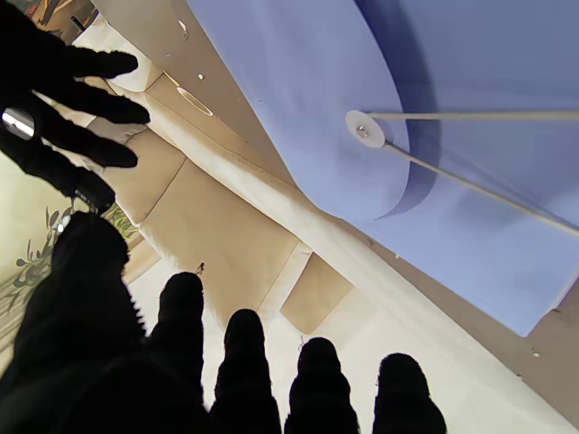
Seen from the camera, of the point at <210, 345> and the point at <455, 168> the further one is the point at <210, 345>.
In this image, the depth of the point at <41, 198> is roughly 840 millimetres.
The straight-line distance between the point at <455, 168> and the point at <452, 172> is 5 millimetres.
